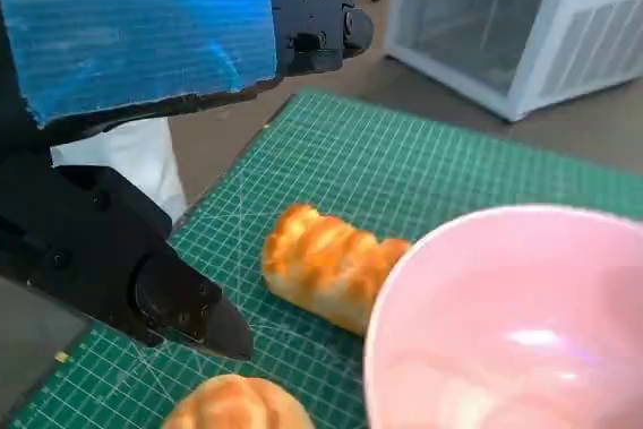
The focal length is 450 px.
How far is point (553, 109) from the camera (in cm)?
159.4
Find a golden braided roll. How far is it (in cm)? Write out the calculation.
Location: (324, 265)
Endpoints: (306, 308), (347, 224)
Size in pixels = √((347 - 306)² + (308 - 224)²) = 93 px
True size ≈ 6.0 cm
Distance = focal length · true size / size in pixels = 450 · 6.0 / 93 = 29.0 cm
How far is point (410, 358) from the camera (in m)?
0.218
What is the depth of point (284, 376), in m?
0.258
